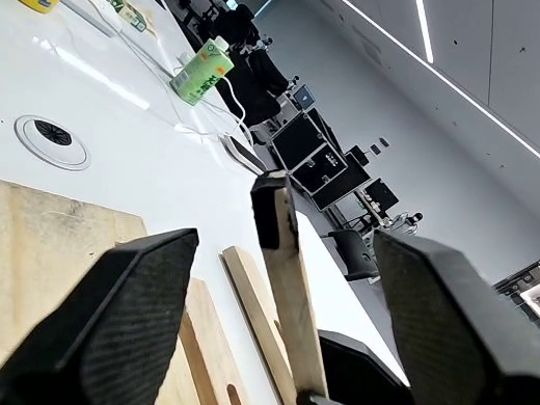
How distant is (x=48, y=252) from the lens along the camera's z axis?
0.574 feet

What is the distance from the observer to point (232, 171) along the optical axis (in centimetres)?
60.2

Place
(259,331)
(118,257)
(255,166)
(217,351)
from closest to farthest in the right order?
(118,257)
(217,351)
(259,331)
(255,166)

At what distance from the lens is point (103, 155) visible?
316 mm

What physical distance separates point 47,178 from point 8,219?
0.270ft

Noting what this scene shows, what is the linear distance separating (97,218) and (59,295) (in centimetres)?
6.8

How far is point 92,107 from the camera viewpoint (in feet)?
1.18

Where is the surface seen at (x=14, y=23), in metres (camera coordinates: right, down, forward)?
(-0.272, -0.191, 0.350)

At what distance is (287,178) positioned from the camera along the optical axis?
91 mm

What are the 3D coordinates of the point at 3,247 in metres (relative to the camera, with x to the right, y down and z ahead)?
(-0.130, 0.022, 0.158)

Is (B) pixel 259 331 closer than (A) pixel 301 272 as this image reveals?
No

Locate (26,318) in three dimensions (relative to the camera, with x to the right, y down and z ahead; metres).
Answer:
(-0.110, 0.053, 0.145)

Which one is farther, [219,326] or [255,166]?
[255,166]

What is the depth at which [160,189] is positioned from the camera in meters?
0.36

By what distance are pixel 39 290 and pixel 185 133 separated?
416 millimetres

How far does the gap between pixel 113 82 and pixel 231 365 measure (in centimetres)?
40.5

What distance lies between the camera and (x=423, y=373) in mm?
63

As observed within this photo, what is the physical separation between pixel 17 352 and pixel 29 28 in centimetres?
45.1

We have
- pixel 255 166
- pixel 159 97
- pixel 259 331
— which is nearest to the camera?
pixel 259 331

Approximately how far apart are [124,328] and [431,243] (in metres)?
0.07

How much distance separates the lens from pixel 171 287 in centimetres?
8.3

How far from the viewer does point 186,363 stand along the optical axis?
19.7 cm
